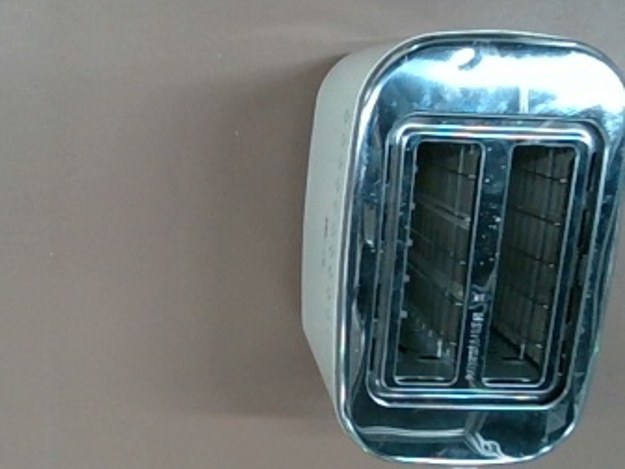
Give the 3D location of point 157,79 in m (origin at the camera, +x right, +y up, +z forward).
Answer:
(-0.118, 0.117, 0.539)

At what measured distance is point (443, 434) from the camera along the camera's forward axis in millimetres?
429

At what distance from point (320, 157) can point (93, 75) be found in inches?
7.28

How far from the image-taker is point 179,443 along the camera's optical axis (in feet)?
1.971

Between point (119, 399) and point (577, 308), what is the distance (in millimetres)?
361

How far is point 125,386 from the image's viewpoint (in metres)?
0.583

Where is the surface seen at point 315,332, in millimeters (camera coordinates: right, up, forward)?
(1, -69, 512)

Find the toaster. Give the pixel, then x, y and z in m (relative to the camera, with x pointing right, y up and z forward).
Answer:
(467, 255), at (0.085, -0.012, 0.414)

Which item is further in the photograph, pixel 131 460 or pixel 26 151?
pixel 131 460

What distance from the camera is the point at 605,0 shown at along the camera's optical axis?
58.0cm

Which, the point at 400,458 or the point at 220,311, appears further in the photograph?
the point at 220,311

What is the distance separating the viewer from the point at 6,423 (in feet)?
1.884

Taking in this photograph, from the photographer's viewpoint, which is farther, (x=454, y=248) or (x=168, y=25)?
(x=168, y=25)

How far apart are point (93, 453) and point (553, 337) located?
38.3 cm

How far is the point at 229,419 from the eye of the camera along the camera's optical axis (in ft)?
1.978

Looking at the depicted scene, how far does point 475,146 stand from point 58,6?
12.62 inches

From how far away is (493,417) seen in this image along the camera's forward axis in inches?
16.99

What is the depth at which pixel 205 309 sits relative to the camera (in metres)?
0.581
